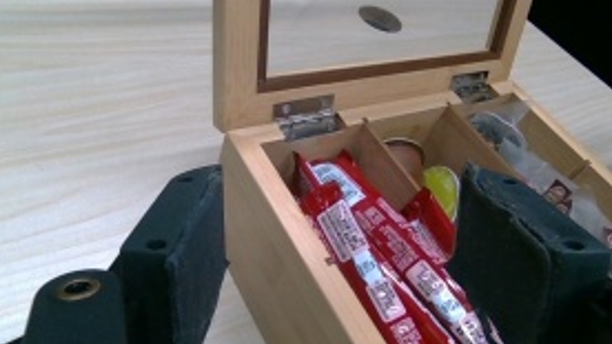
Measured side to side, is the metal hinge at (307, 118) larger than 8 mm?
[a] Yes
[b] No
a
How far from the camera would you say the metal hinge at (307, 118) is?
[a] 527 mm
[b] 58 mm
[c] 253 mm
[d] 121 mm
c
